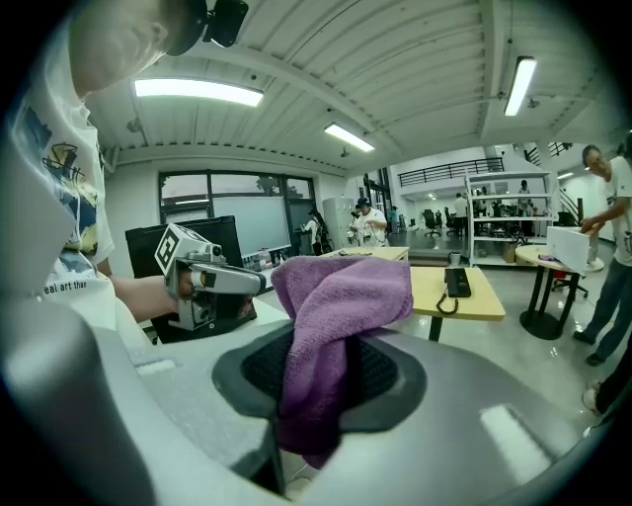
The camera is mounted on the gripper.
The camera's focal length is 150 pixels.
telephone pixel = <458, 284>
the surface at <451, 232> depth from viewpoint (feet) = 16.7
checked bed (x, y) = not in the image
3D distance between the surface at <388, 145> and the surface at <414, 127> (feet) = 2.1
